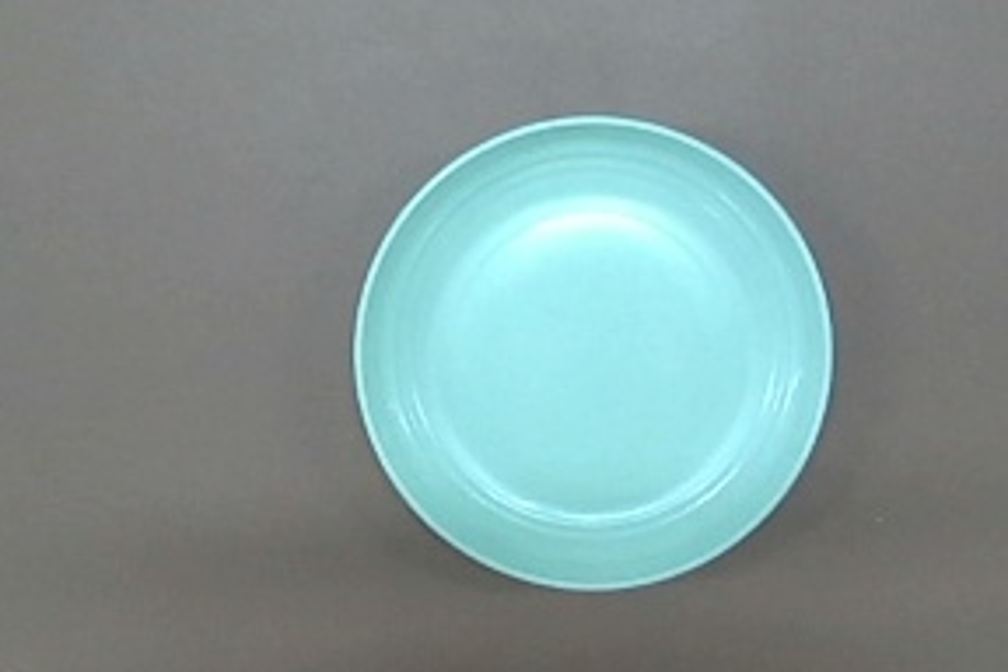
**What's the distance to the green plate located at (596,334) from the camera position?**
22.7 in

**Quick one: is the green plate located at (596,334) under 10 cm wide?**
no

